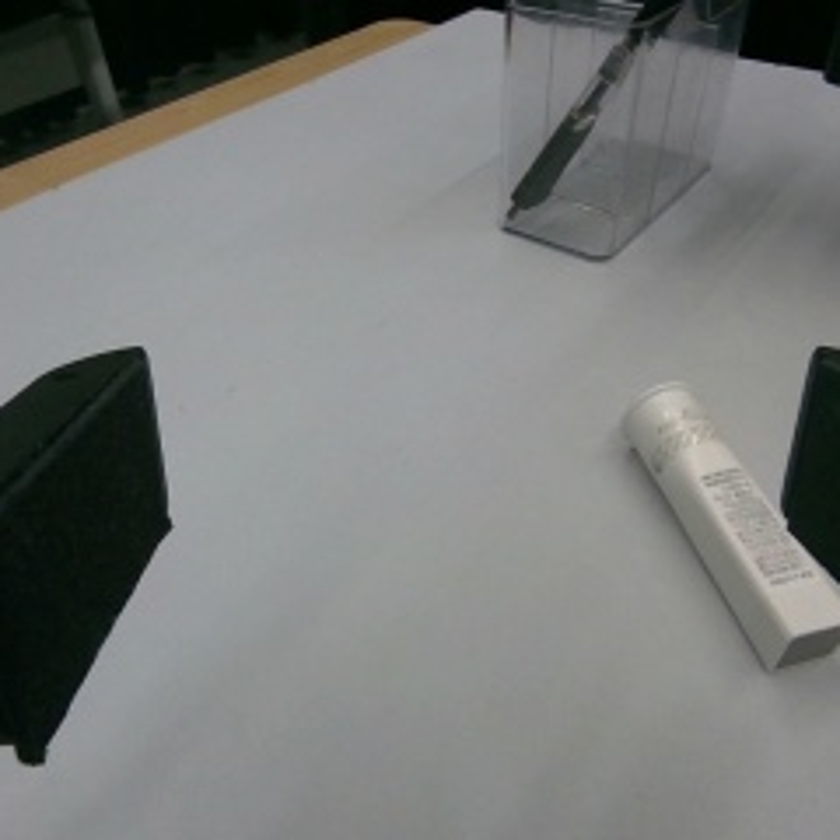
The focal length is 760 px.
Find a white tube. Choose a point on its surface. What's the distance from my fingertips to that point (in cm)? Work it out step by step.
Where the fingertips would meet: pixel (487, 433), depth ≈ 11.2 cm
White tube: pixel (792, 614), depth ≈ 18.8 cm
Ahead = object depth − fingertip depth = 18.8 − 11.2 = 7.6 cm
Right of the fingertips ≈ 8.3 cm
Down from the fingertips ≈ 4.6 cm
Straight-line distance = √(ahead² + right² + down²) = √(7.6² + 8.3² + 4.6²) = 12.2 cm
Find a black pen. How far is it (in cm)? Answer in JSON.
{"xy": [565, 138], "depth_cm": 32.1}
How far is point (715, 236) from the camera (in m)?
0.359
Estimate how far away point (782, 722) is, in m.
0.187
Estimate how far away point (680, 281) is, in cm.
33.2
